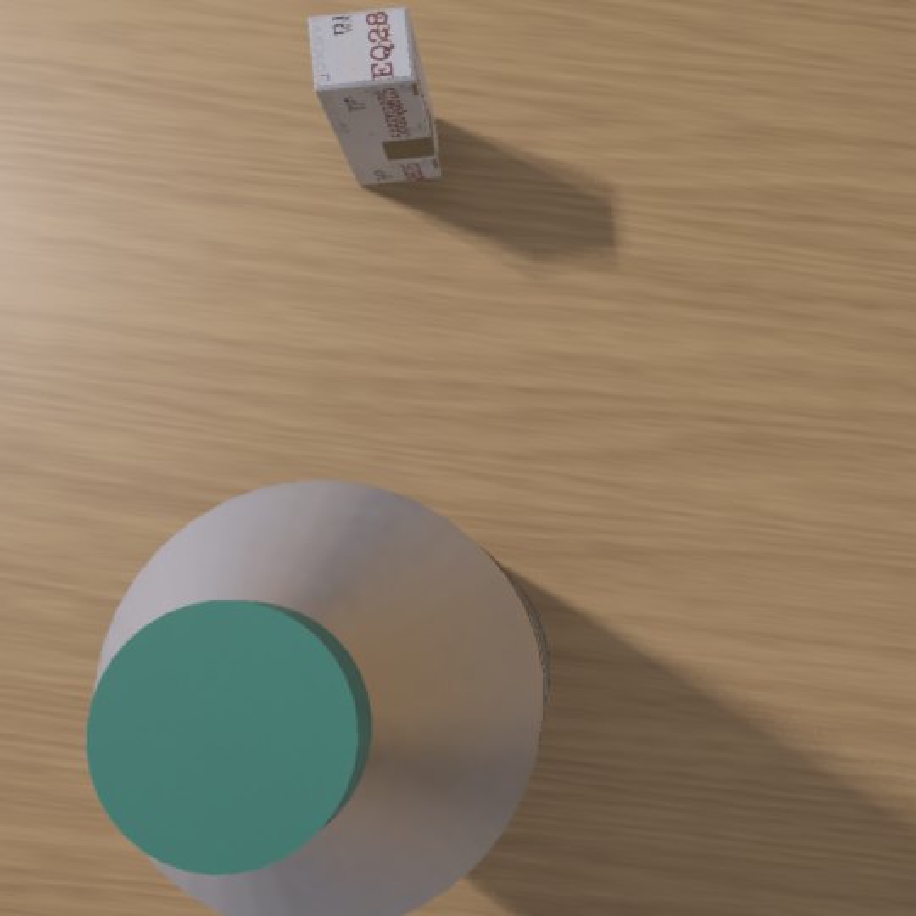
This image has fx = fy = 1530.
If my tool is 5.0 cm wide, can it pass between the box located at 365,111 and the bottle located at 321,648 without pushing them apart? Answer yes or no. Yes.
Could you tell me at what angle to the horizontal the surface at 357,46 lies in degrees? Around 0 degrees.
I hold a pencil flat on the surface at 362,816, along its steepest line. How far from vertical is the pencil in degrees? Around 26 degrees.
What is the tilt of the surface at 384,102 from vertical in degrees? Around 0 degrees.
